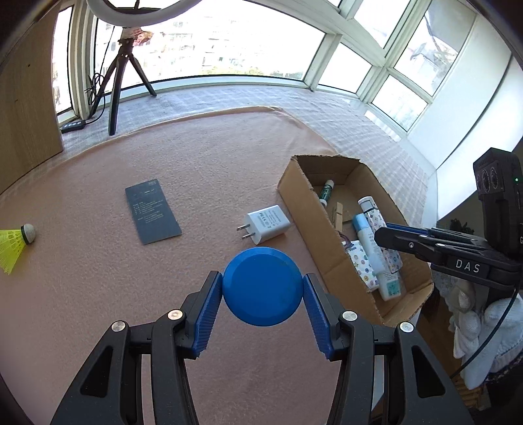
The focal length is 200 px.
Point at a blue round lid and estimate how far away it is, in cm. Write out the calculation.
Position in the image: (262, 286)
Edge pixels: (222, 286), (302, 286)
Apparent span = 302 - 222 = 80 px
Actual span ≈ 4.5 cm
Depth = focal length · actual span / apparent span = 200 · 4.5 / 80 = 11.2 cm
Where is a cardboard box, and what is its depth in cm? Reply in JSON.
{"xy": [335, 168], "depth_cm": 32.4}
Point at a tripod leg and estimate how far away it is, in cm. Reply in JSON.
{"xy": [140, 73], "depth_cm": 28.9}
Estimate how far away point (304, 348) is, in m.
0.189
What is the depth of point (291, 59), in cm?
62.2
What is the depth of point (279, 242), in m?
0.257
